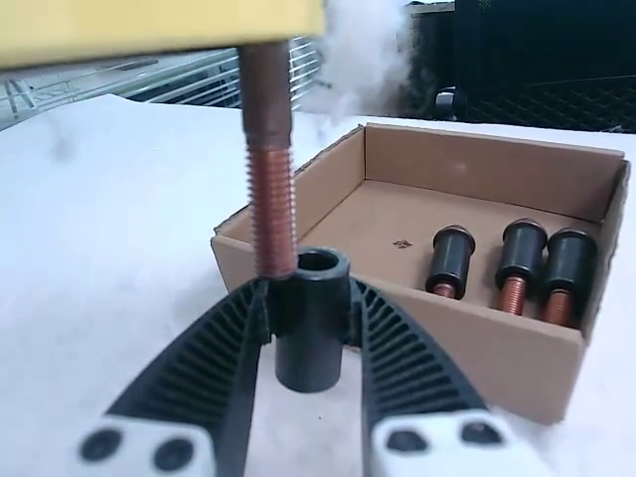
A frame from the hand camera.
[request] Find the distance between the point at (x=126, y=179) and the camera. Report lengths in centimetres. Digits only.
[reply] 47.4
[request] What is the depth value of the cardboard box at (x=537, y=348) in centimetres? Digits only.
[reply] 14.1
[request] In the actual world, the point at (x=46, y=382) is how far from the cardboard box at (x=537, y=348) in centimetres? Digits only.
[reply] 21.8
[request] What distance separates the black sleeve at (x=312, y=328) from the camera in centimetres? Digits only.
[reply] 11.4
